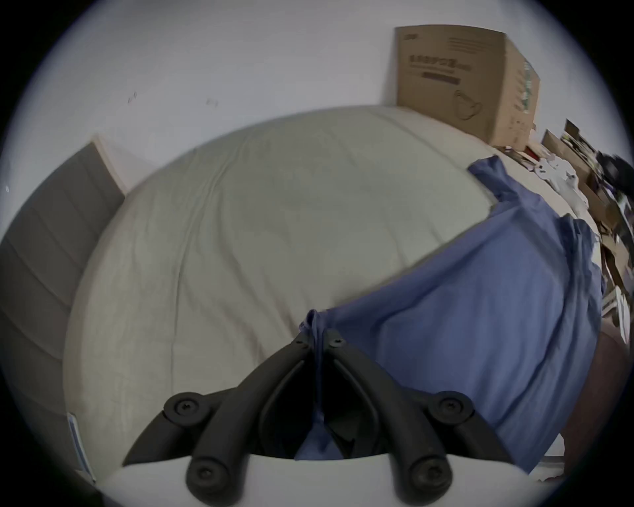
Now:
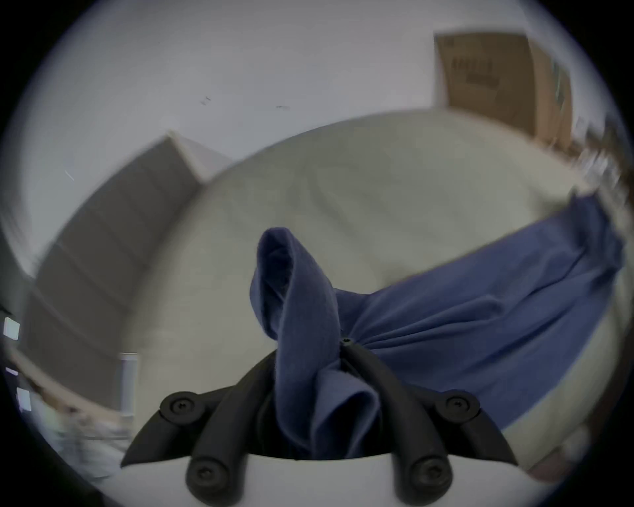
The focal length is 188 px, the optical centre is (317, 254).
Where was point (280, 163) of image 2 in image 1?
[199, 170]
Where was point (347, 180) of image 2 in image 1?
[262, 199]
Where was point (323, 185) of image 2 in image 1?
[233, 206]
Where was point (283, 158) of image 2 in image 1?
[204, 164]
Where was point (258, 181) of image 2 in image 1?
[172, 195]
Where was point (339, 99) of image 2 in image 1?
[275, 94]
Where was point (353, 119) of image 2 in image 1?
[289, 117]
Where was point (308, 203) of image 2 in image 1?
[212, 234]
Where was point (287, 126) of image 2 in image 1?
[215, 125]
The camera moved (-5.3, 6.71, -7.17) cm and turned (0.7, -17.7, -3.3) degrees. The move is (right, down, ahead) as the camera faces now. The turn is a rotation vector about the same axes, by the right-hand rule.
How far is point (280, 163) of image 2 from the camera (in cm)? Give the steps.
In image 1: (199, 170)
Lens distortion: too large to triangulate
Estimated depth ≈ 64.9 cm
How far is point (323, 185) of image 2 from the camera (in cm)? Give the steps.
In image 1: (233, 206)
Lens distortion: too large to triangulate
Estimated depth ≈ 38.4 cm
